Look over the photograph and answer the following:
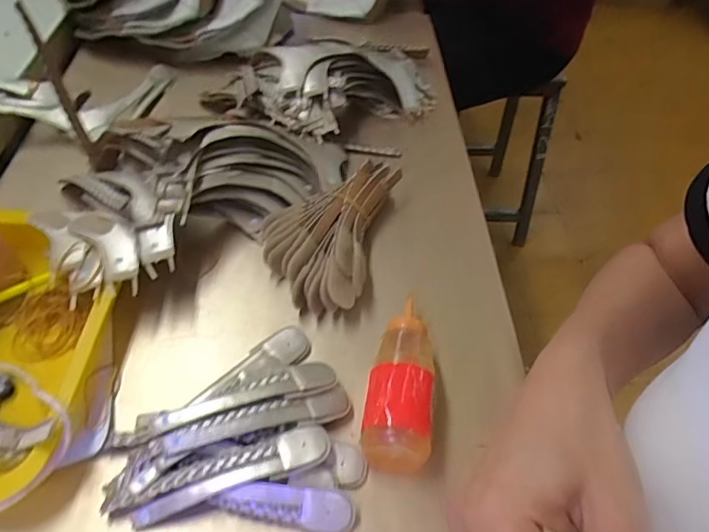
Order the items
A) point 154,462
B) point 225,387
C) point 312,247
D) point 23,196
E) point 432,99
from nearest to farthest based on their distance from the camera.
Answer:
point 154,462 → point 225,387 → point 312,247 → point 23,196 → point 432,99

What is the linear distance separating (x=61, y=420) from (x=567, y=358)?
1.075 ft

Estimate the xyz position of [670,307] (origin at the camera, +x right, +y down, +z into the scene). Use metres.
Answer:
(0.204, 0.027, 0.337)

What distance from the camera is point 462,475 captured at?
386 mm

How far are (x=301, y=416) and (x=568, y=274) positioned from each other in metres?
1.20

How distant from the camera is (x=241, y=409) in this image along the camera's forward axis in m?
0.38

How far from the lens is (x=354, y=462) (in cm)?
38.1

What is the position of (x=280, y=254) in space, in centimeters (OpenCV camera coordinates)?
(-6.9, -1.1, 48.2)

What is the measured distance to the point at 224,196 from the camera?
508mm

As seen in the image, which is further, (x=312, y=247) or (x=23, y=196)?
(x=23, y=196)

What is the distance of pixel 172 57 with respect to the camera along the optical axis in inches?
28.98

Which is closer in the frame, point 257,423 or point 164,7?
point 257,423

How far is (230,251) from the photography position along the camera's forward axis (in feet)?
1.68

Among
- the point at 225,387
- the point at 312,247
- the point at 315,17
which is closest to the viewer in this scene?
the point at 225,387

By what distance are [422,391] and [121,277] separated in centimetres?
26.0

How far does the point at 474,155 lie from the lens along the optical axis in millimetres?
1648

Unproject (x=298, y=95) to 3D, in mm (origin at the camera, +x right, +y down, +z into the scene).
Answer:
(-63, -191, 587)

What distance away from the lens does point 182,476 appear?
0.36 meters

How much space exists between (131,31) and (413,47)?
38.6 cm

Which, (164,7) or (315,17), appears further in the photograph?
(315,17)

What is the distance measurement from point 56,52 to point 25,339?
1.546 feet

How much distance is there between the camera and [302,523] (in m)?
0.35

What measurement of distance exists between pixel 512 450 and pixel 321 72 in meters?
0.50
